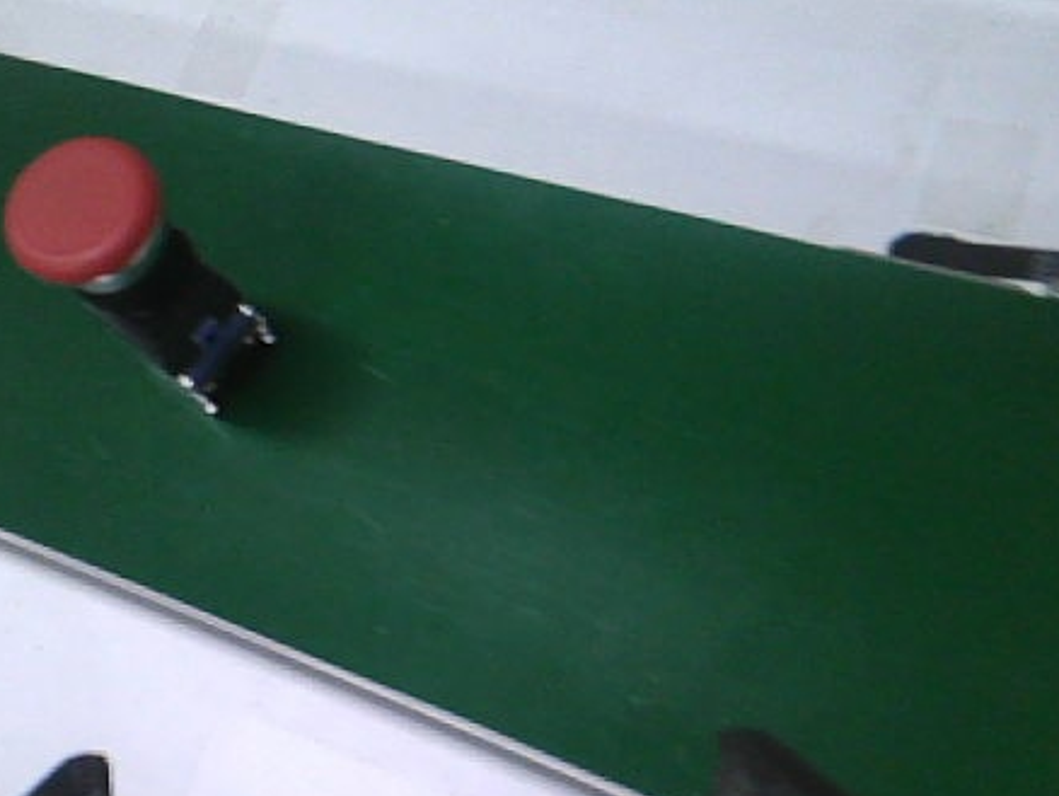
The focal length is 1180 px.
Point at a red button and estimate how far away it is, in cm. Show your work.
Location: (85, 204)
Opposite edges: (6, 211), (160, 211)
Apparent size = 160 − 6 = 154 px
Physical size ≈ 3.4 cm
Distance = focal length × physical size / apparent size = 1180 × 3.4 / 154 = 26.1 cm
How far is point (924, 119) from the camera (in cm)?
38.7
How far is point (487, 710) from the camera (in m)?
0.287
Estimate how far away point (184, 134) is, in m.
0.369
